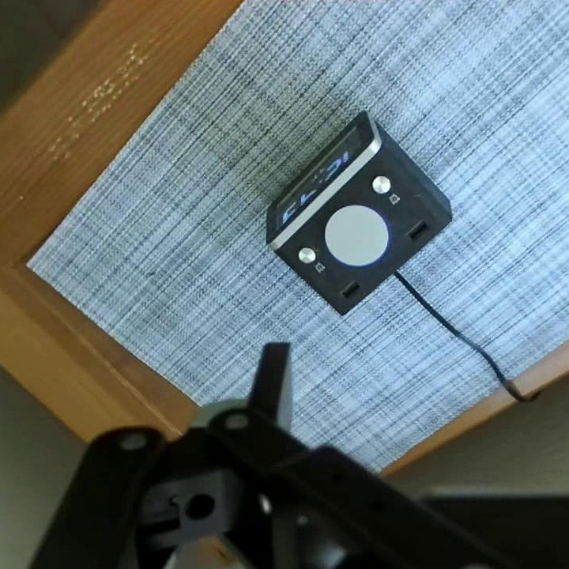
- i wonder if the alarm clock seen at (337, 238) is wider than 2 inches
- Yes.
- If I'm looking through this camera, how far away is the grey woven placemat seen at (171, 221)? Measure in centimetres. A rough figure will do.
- 43 centimetres.
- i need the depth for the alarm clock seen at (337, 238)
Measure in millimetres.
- 356 millimetres.
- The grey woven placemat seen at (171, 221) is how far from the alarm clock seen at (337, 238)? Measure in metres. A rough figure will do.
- 0.14 metres.
